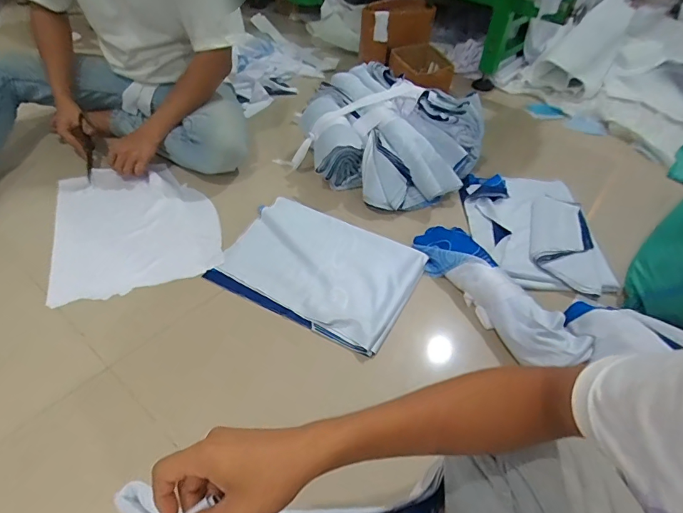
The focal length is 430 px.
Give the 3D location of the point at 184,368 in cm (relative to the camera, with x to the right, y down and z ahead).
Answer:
(-28.4, 20.3, 78.3)

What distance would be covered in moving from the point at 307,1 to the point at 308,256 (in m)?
1.836

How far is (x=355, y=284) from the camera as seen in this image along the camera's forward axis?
0.886m

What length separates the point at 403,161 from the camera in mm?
1090

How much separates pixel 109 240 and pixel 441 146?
0.838 meters

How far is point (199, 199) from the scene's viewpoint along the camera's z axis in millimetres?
1085

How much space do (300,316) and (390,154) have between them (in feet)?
1.517

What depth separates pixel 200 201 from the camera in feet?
3.537

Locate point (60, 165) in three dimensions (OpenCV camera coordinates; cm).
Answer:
(-78.1, -25.3, 120.5)

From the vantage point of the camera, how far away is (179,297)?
86.5 cm

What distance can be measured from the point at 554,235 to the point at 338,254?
25.85 inches

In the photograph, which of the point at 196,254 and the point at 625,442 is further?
the point at 196,254

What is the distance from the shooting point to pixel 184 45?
3.899 feet

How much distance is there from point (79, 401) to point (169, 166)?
26.68 inches

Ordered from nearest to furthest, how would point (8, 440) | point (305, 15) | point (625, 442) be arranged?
point (625, 442) → point (8, 440) → point (305, 15)

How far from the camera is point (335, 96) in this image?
1169 mm

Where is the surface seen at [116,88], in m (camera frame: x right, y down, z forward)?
(-0.661, -0.493, 1.269)

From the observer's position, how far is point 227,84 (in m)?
1.346

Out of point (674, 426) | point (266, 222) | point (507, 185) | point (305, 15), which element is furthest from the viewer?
point (305, 15)

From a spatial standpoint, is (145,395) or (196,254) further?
(196,254)

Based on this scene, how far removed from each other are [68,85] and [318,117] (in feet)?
2.336

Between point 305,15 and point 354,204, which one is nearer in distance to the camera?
point 354,204

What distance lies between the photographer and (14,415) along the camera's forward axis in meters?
0.686
